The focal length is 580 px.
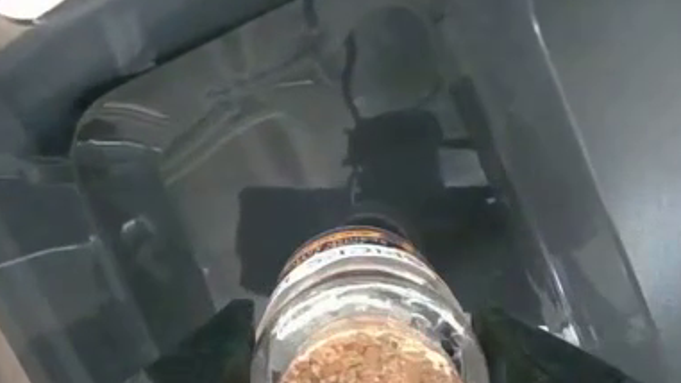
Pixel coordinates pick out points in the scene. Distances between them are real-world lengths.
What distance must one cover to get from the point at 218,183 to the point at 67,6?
0.220 ft

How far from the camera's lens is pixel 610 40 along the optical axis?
0.545 ft

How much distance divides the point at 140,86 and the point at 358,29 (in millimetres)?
69

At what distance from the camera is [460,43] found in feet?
0.557

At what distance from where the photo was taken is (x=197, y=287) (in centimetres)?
18.3

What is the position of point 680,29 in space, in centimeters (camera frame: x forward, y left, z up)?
(16.4, -9.2, 4.4)

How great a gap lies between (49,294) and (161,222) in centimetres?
4.0

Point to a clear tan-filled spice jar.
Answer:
(363,365)

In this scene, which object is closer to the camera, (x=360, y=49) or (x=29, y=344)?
(x=29, y=344)

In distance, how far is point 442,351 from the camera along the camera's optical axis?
84 millimetres

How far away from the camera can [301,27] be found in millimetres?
173

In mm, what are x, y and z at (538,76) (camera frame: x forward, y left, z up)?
(168, -56, 32)

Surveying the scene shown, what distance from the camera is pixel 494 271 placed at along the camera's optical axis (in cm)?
17.3

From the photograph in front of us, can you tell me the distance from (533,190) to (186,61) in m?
0.110

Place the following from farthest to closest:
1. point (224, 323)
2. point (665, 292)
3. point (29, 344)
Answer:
point (665, 292), point (29, 344), point (224, 323)

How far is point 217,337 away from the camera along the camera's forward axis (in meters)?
0.086

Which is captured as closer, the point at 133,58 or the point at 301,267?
the point at 301,267

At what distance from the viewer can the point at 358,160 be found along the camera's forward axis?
0.574 ft
